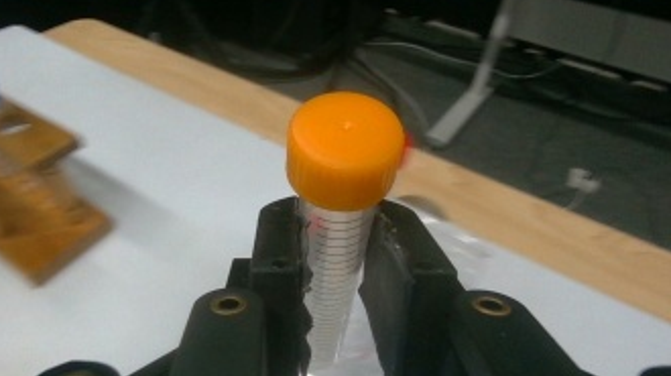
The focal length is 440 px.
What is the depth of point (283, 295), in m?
0.075
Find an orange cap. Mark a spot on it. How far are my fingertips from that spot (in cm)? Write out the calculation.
Where the fingertips would meet: at (325, 238), depth ≈ 11.2 cm
Orange cap: at (346, 133), depth ≈ 6.5 cm
Ahead = object depth − fingertip depth = 6.5 − 11.2 = -4.7 cm
Right of the fingertips ≈ -0.1 cm
Down from the fingertips ≈ -1.8 cm
Distance = √(ahead² + right² + down²) = √((-4.7)² + (-0.1)² + (-1.8)²) = 5.0 cm
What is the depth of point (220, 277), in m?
0.305
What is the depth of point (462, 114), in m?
1.500
